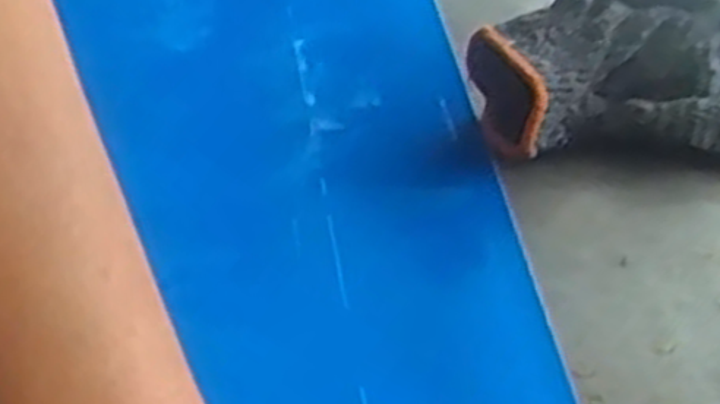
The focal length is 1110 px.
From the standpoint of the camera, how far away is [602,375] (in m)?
0.344

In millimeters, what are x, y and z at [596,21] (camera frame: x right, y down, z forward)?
(89, -68, 427)

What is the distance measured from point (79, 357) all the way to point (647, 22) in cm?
28.8

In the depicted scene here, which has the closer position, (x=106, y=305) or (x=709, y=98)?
(x=106, y=305)

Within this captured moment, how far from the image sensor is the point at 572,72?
418 mm

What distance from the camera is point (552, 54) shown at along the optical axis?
0.421 metres

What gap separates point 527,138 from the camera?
1.339ft

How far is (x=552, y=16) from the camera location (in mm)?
426

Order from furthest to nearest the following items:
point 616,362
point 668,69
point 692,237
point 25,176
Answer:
1. point 668,69
2. point 692,237
3. point 616,362
4. point 25,176

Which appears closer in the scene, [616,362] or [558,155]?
[616,362]

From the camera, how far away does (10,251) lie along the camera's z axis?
21.6 centimetres

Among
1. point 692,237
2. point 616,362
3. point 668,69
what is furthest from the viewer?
point 668,69

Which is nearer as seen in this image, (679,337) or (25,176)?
(25,176)

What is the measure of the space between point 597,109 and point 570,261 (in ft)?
0.251

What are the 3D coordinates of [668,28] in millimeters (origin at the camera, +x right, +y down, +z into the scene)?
(119, -67, 436)

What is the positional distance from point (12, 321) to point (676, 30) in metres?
0.305

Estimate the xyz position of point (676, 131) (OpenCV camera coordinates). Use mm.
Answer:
(117, -26, 416)

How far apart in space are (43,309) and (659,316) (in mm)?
214

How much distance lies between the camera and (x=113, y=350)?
228mm

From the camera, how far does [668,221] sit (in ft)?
1.292

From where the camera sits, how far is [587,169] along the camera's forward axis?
1.378 feet

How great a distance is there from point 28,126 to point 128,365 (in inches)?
2.07

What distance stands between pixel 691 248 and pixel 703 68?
0.288 ft
